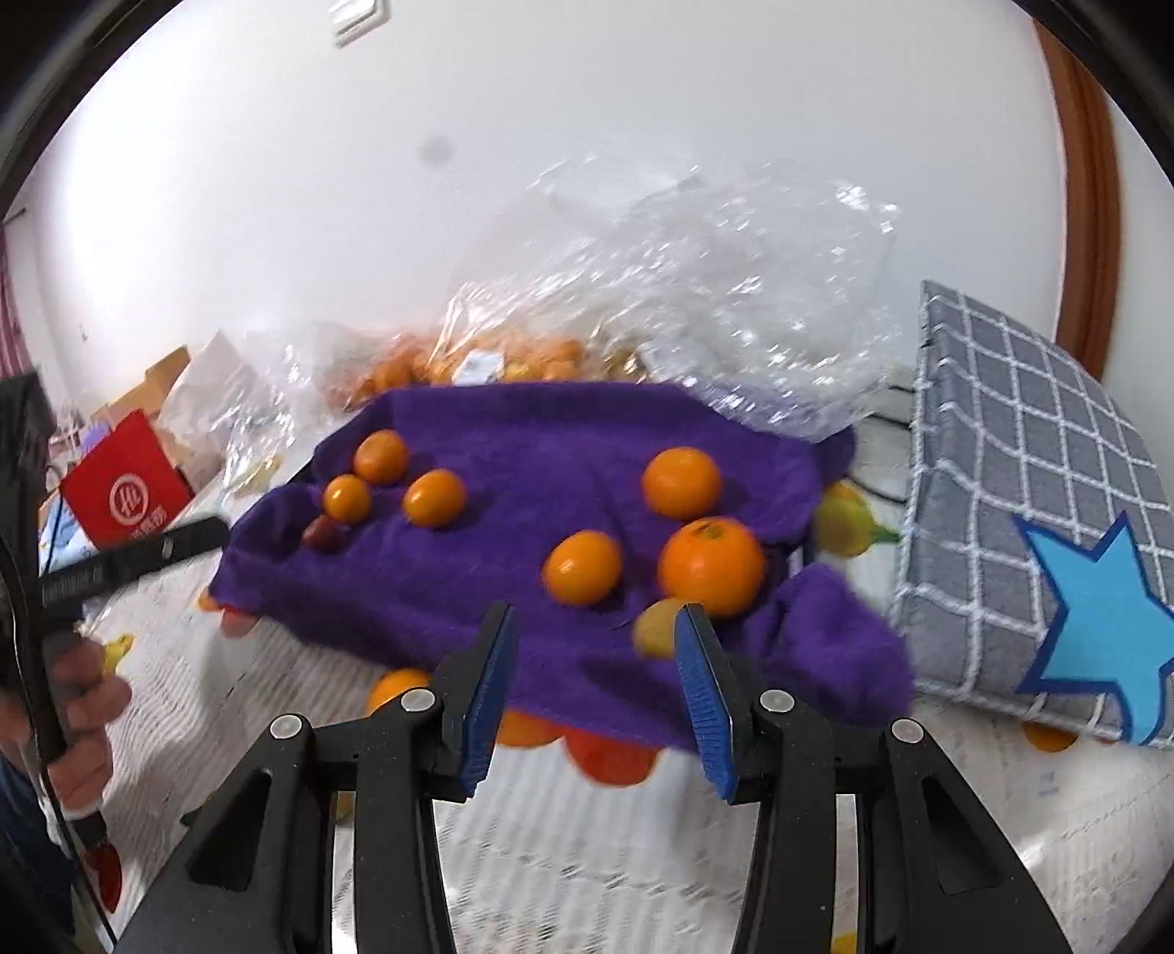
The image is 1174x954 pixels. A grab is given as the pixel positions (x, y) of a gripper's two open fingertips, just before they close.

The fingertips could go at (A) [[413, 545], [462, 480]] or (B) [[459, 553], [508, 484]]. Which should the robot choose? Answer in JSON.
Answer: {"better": "A", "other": "misses"}

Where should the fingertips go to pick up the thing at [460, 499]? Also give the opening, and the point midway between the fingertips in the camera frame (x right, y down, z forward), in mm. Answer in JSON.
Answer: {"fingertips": [[388, 553], [496, 478]], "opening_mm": 82, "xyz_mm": [-90, 8, 259]}

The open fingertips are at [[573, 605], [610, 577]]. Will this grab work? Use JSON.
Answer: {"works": false, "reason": "too_narrow"}

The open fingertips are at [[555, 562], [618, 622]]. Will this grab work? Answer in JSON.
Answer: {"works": true}

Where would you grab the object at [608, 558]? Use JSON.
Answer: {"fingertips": [[541, 553], [649, 622]]}

